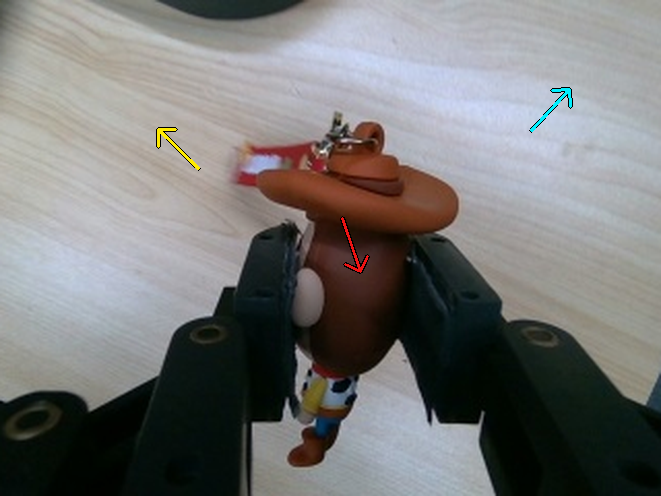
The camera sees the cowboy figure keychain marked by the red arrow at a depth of 0.088m.
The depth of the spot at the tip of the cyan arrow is 0.233m.
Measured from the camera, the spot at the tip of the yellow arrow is 0.232m away.
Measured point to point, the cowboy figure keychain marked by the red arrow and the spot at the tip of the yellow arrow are 0.186m apart.
